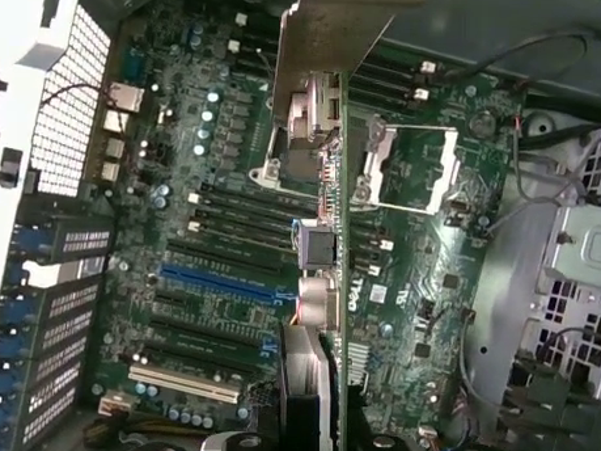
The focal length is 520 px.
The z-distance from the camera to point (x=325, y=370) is 0.123 metres.
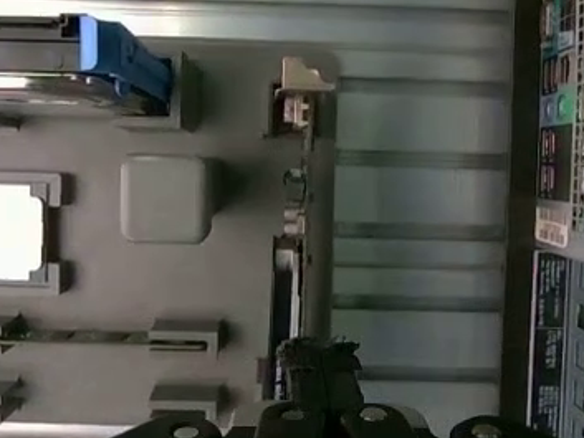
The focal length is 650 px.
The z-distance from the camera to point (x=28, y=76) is 0.199 metres.
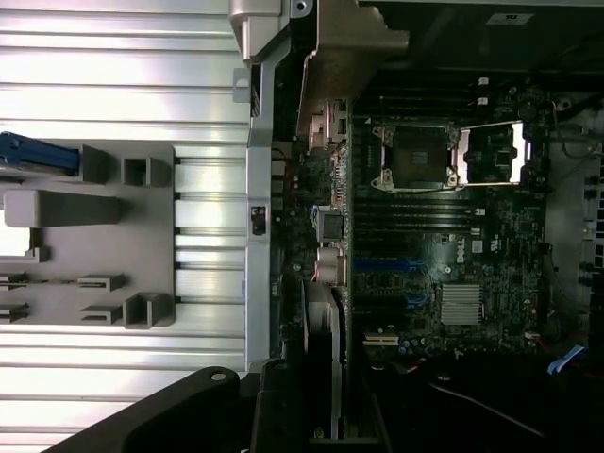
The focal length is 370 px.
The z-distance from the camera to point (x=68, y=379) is 0.432 metres.
